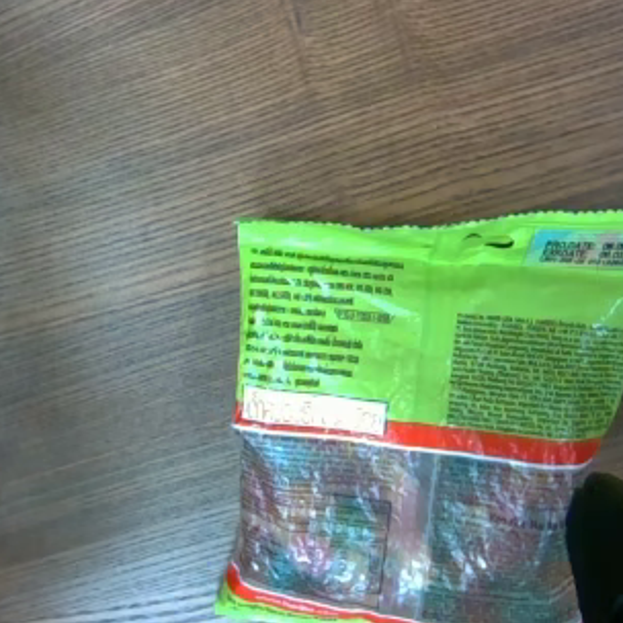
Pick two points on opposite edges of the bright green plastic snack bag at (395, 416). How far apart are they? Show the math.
True span ≈ 12.3 cm
Endpoints: (237, 408), (605, 428)
Apparent span = √((605 - 237)² + (428 - 408)²) = 369 px
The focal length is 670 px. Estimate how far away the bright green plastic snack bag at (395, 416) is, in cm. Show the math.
Distance = focal length · true span / apparent span = 670 · 12.3 / 369 = 22.3 cm
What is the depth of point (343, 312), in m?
0.225
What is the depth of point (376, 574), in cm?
23.6
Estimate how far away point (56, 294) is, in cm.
26.7
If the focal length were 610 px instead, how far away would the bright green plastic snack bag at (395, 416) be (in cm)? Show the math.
Distance = focal length · true span / apparent span = 610 · 12.3 / 369 = 20.3 cm
